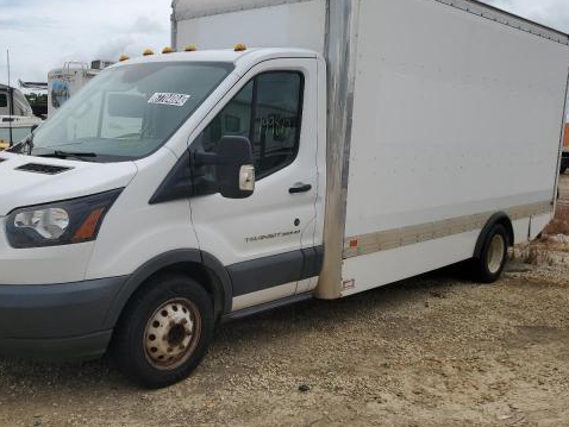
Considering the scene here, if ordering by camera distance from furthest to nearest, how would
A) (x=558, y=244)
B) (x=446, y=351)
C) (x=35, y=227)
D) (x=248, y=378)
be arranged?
1. (x=558, y=244)
2. (x=446, y=351)
3. (x=248, y=378)
4. (x=35, y=227)

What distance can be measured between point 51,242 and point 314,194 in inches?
85.1

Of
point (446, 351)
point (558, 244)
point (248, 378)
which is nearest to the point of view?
point (248, 378)

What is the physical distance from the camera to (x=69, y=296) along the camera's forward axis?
3787 millimetres

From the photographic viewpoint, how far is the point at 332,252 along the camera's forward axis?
5.37 metres

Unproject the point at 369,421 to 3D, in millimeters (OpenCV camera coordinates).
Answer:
(527, 1291, 4136)

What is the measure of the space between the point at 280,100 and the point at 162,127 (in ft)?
3.21

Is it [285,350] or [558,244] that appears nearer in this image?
[285,350]

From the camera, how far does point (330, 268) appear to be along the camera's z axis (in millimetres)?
5409

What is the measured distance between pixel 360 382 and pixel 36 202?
253 centimetres

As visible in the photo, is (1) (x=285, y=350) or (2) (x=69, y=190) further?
(1) (x=285, y=350)

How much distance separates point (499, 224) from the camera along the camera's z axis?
25.5ft

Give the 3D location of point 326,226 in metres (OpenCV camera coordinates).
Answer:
(0.34, 0.10, 5.34)

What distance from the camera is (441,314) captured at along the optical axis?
21.6 feet

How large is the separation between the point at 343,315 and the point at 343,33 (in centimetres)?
265

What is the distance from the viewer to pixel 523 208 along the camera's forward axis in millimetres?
8182

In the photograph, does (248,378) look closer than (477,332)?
Yes

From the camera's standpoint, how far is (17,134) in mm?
12265

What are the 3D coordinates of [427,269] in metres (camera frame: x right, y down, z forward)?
(1.41, 0.55, 6.63)

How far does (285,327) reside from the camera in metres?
5.86

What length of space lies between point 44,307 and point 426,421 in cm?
242

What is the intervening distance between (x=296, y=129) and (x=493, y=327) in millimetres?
2773

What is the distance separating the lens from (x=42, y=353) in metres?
3.86
